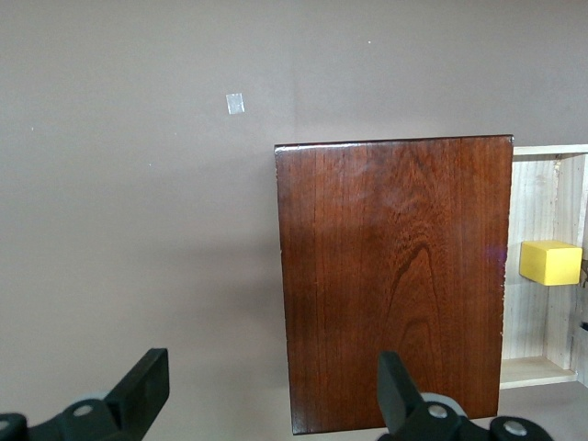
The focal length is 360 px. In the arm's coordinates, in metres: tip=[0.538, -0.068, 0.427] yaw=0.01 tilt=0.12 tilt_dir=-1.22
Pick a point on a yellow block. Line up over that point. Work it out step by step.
Yellow block: pixel (549, 262)
Where the gripper would land: (279, 241)
Gap right in the image ≈ 0.347 m
Gap up in the image ≈ -0.049 m
Image right, in the arm's axes = (cos(yaw), sin(yaw)) = (cos(0.01), sin(0.01)) = (1.000, 0.010)
Image up, in the arm's axes = (-sin(yaw), cos(yaw)) = (-0.010, 1.000)
Move = gap right × image right + gap up × image up = 0.347 × (1.000, 0.010) + (-0.049) × (-0.010, 1.000) = (0.347, -0.046) m
Goal = tip + move = (0.538, -0.068) + (0.347, -0.046) = (0.885, -0.114) m
Length of the move = √(0.347² + (-0.046)²) = 0.350 m
Already lined up (within 0.02 m)? 0.350 ≥ 0.02, so no
